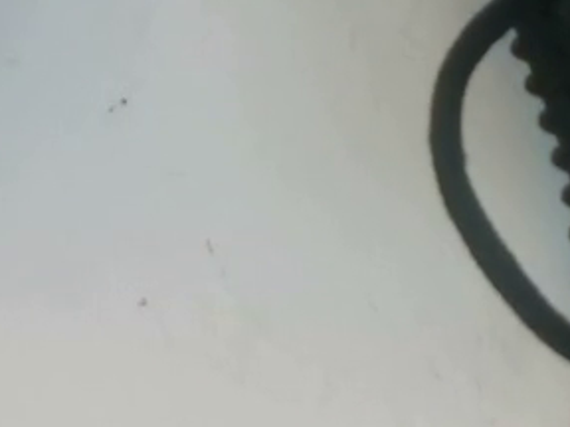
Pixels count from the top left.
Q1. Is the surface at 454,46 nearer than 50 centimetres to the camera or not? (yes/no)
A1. yes

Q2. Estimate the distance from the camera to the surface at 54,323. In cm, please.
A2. 32.1 centimetres

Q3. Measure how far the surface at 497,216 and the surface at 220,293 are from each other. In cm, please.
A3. 8.9 centimetres

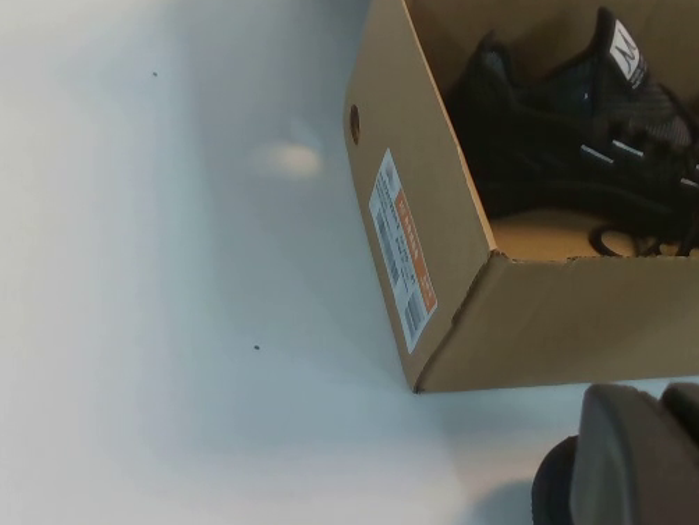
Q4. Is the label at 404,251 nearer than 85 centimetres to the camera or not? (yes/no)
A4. yes

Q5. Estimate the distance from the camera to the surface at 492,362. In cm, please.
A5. 43.3 centimetres

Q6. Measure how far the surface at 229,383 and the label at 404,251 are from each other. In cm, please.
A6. 11.5 centimetres

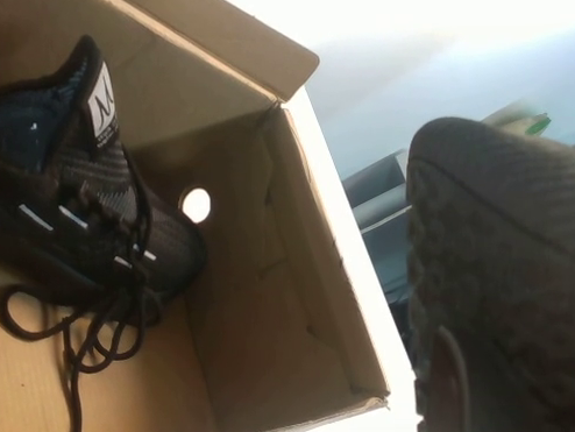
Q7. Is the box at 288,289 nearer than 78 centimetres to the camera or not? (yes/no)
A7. yes

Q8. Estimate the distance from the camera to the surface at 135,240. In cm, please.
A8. 37.7 centimetres

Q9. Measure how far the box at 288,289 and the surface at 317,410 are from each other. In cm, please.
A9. 7.8 centimetres

